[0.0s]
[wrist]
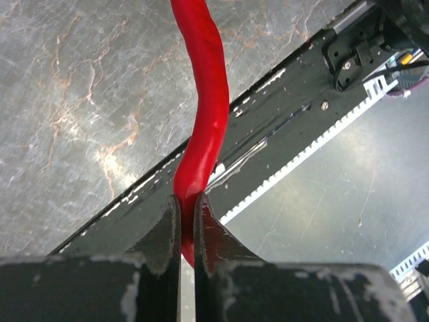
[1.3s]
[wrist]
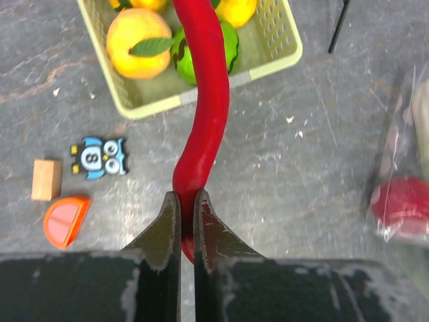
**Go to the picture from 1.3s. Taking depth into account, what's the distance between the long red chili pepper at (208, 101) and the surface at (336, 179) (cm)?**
33.3

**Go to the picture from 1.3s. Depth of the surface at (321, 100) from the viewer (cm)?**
40.9

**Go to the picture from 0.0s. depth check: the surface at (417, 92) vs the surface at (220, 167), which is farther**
surface at (417, 92)

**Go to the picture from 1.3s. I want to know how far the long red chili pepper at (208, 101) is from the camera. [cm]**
13.4

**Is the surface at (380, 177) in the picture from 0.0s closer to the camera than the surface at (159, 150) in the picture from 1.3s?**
No

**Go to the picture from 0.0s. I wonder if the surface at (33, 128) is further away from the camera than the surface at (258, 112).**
No

